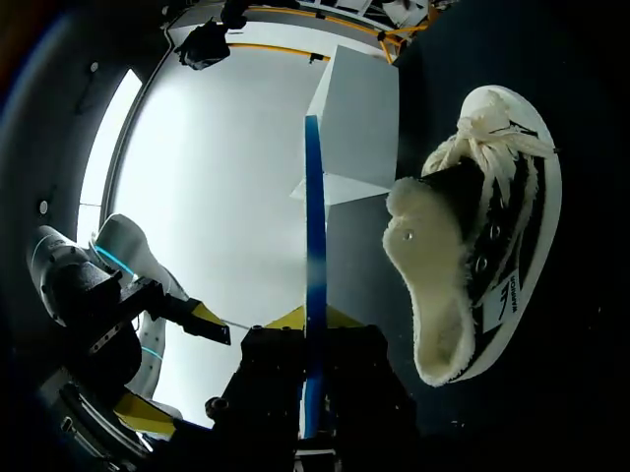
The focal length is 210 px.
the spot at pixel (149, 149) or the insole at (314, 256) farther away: The spot at pixel (149, 149).
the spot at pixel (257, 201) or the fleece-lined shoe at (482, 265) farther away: The spot at pixel (257, 201).
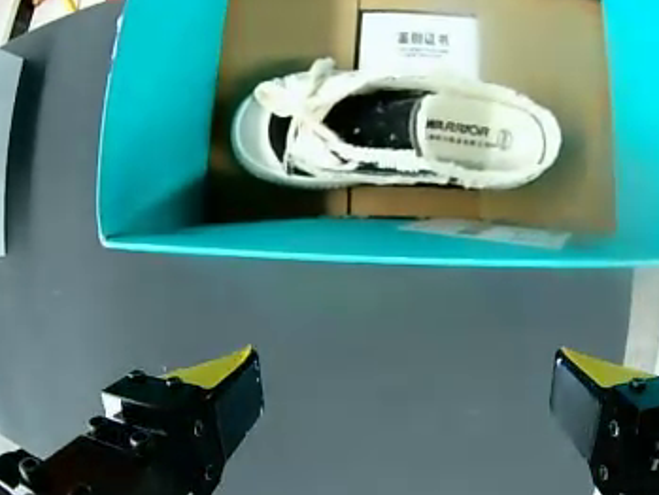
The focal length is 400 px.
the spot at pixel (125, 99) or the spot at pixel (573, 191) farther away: The spot at pixel (573, 191).
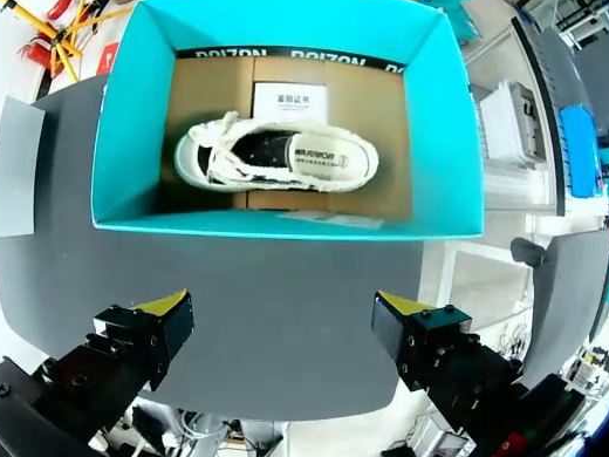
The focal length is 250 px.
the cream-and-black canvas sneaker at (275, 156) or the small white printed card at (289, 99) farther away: The small white printed card.
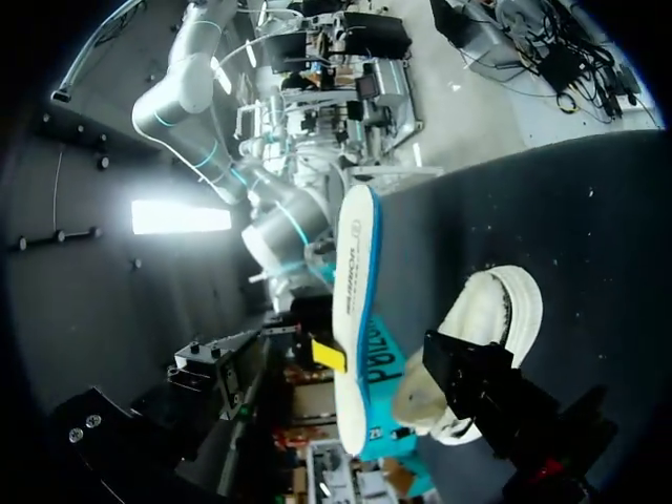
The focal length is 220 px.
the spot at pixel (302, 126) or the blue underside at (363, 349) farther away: The spot at pixel (302, 126).
